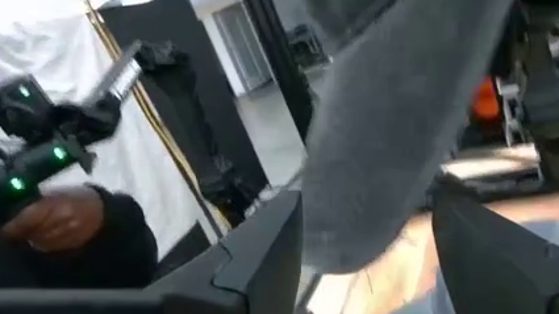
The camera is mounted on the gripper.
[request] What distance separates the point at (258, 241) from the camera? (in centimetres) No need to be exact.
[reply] Around 8 cm.
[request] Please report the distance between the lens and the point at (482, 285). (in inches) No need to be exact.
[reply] Close to 3 in.
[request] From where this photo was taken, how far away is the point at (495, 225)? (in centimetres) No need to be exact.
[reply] Its depth is about 8 cm.
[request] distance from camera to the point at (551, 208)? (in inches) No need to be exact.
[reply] Roughly 22 in from the viewpoint.
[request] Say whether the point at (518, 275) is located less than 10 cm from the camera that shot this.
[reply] yes
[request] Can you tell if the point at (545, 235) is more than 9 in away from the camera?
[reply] yes
